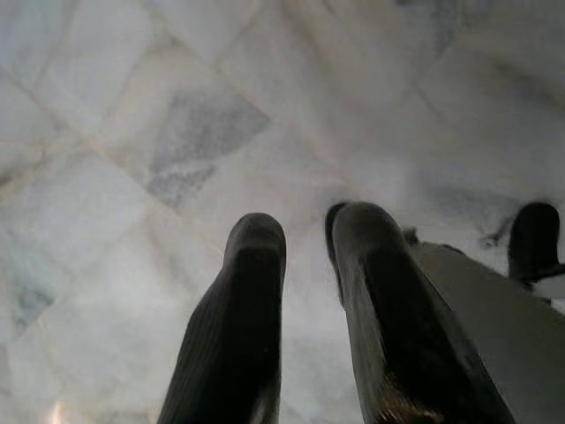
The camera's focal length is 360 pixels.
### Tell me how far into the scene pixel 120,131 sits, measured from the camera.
676 mm

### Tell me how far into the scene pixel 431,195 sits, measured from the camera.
628 mm

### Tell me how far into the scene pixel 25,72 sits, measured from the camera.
691 mm

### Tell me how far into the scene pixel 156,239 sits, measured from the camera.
690 mm

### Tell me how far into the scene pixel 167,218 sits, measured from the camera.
683 mm

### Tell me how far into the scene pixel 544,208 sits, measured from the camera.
607 mm

